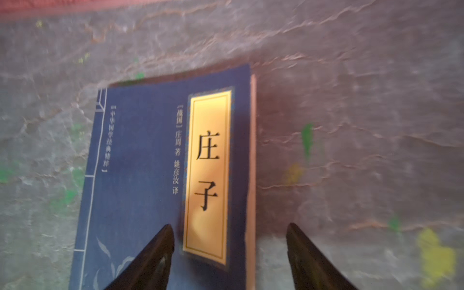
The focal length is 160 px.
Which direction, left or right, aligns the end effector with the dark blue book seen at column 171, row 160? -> I'd say left.
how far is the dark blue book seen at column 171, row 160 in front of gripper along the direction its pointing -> It's 34 mm.
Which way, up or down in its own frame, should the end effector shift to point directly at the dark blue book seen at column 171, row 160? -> Go up.
